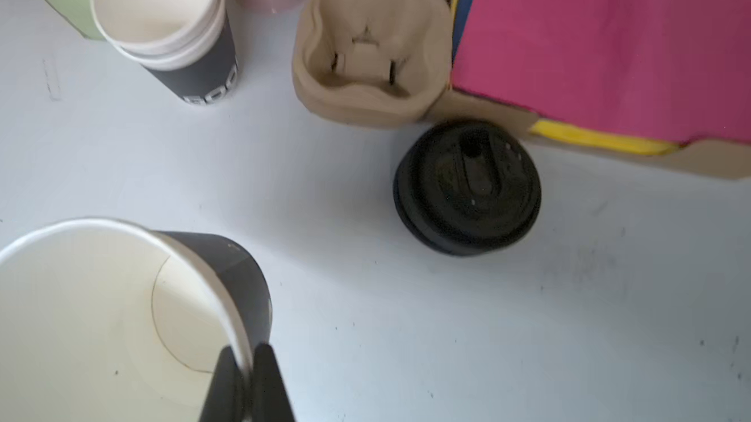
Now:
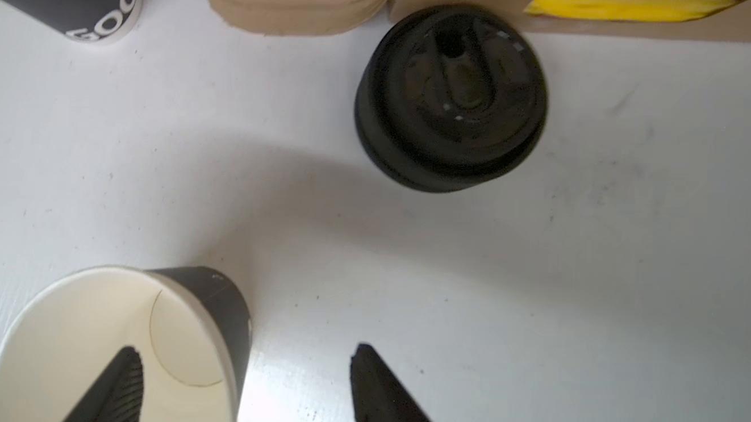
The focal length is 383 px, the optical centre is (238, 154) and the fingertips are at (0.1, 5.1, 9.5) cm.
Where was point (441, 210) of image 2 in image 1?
[456, 269]
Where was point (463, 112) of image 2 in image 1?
[477, 198]
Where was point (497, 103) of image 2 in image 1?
[502, 194]
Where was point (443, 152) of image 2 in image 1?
[460, 226]
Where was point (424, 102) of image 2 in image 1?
[448, 187]
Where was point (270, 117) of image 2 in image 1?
[327, 181]
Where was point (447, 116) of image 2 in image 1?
[465, 200]
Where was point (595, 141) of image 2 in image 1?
[579, 233]
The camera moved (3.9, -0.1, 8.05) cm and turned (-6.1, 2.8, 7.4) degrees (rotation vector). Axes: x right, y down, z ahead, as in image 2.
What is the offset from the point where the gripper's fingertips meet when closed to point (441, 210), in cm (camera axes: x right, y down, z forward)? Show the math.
Match in image 1: (456, 269)
Lens distortion: small, but non-square pixels can throw off triangulation
Depth: about 21.7 cm
Right of the camera: about 11.5 cm
Down from the camera: about 3.0 cm
From the fingertips = (right, down, depth) - fingertips = (11.5, 3.0, 21.7) - (0.1, 5.1, 9.5) = (11.4, -2.1, 12.2) cm
Between the fingers? no
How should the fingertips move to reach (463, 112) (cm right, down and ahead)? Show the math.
Match in image 1: (477, 198)
Lens distortion: small, but non-square pixels can throw off triangulation
Depth: about 18.9 cm
Right of the camera: about 11.1 cm
Down from the camera: about -1.9 cm
From the fingertips = (right, down, depth) - fingertips = (11.1, -1.9, 18.9) - (0.1, 5.1, 9.5) = (11.0, -7.0, 9.4) cm
Between the fingers? no
